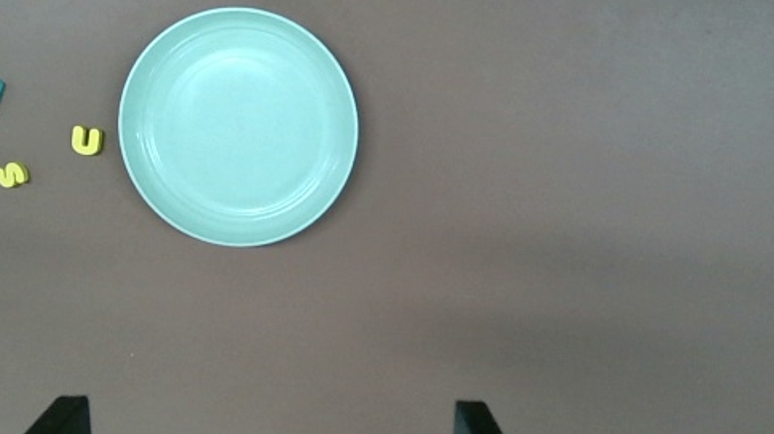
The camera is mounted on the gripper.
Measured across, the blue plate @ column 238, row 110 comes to 19.8 centimetres.
